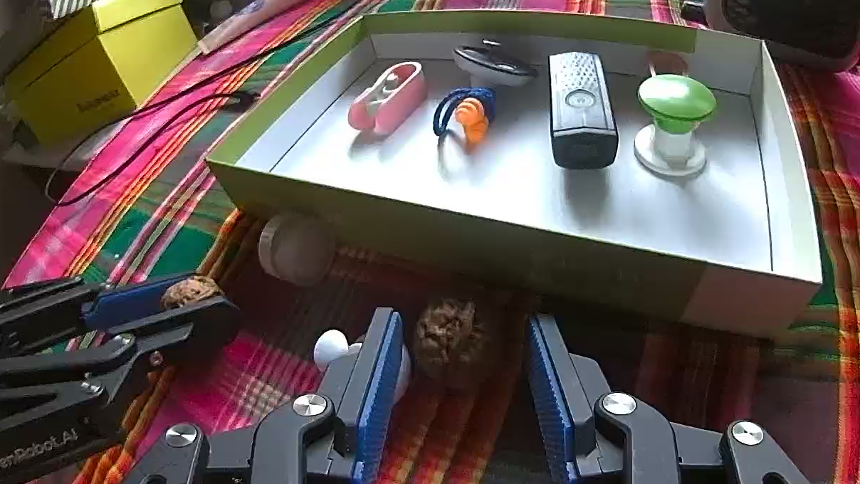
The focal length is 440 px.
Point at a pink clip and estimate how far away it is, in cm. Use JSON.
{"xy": [396, 95], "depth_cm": 21.6}
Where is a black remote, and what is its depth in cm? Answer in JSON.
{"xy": [582, 127], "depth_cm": 16.4}
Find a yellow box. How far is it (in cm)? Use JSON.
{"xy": [100, 66], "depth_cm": 32.3}
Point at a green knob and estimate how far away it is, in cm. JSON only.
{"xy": [677, 101], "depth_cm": 15.2}
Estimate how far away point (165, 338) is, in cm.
12.0
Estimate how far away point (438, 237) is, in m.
0.142
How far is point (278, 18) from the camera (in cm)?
41.7
